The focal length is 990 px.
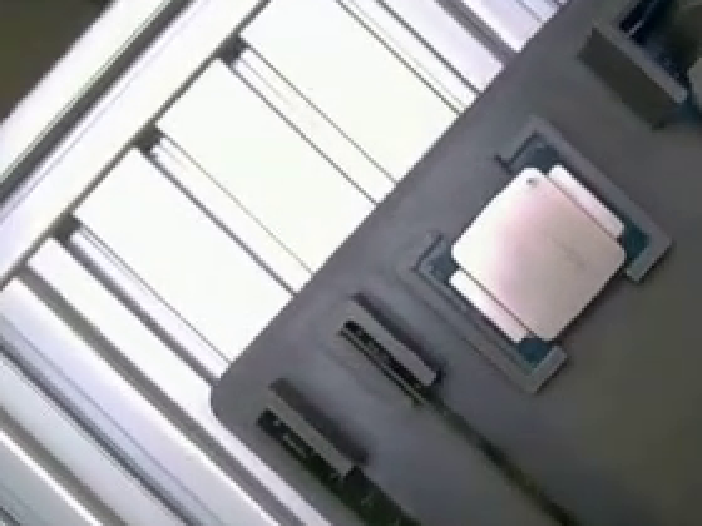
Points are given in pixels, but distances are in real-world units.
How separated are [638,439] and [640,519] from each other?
0.025 metres

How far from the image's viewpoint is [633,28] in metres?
0.281

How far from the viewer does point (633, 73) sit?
0.910 feet

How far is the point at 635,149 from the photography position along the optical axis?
305 mm

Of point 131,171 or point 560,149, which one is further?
point 131,171

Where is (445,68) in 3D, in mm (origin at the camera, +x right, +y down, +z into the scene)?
(31, -63, 321)

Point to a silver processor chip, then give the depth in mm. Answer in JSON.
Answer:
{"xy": [540, 251], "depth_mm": 293}

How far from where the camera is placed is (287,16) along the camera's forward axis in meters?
0.327

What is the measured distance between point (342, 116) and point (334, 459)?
0.110 metres

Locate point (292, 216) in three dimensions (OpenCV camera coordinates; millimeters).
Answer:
(-18, -15, 324)

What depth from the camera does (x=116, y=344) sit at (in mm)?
331

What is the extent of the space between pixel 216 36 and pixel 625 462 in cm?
18.9

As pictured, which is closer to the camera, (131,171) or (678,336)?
(678,336)

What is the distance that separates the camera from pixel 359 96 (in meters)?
0.323

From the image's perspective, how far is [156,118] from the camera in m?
0.333

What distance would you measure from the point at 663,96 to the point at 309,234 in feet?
0.390

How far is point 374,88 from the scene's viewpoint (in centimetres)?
32.2
